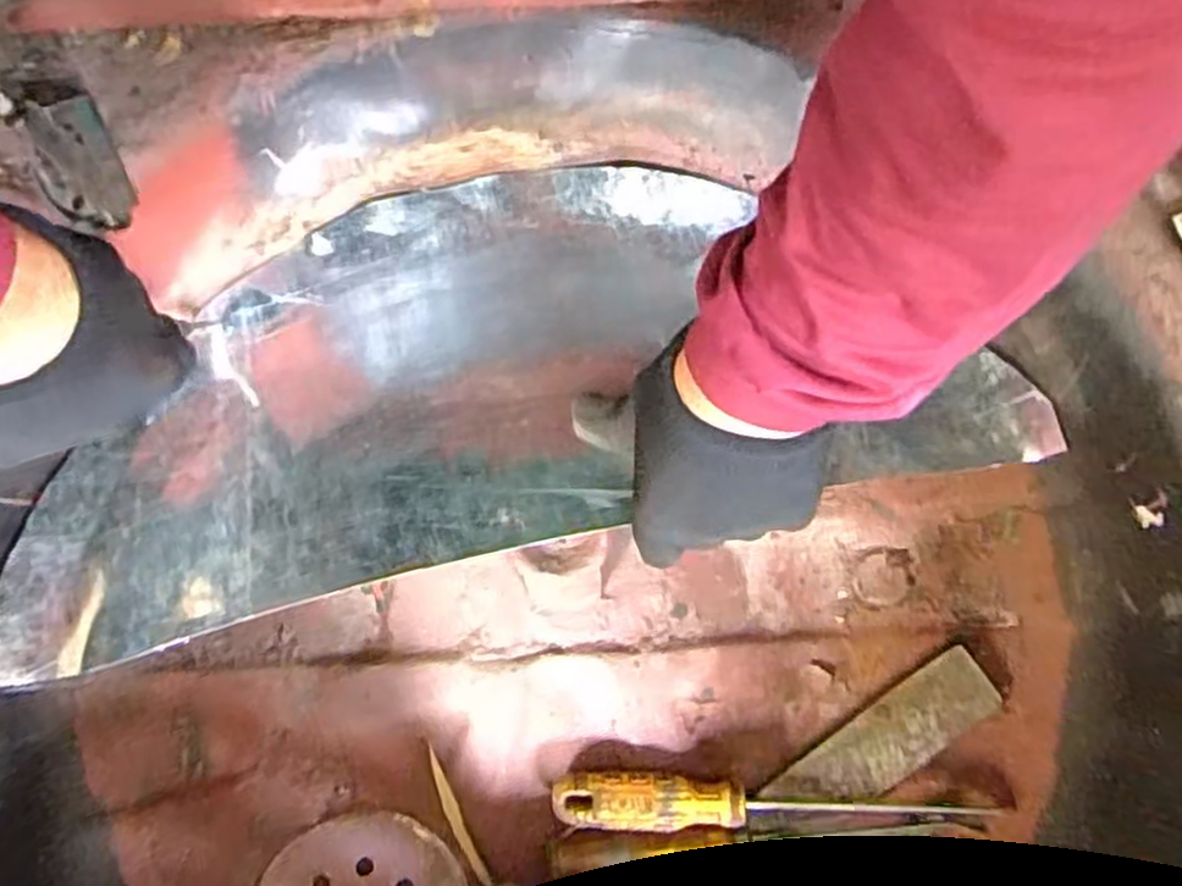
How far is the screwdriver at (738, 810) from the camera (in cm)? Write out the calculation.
Edges: (550, 805), (991, 808)
Actual size across the line of sight ≈ 23.6 cm
Apparent size = √((991 − 550)² + (808 − 805)²) = 441 px
Focal length ≈ 880 px
Depth = focal length × actual size ÷ apparent size = 880 × 23.6 ÷ 441 = 47.1 cm
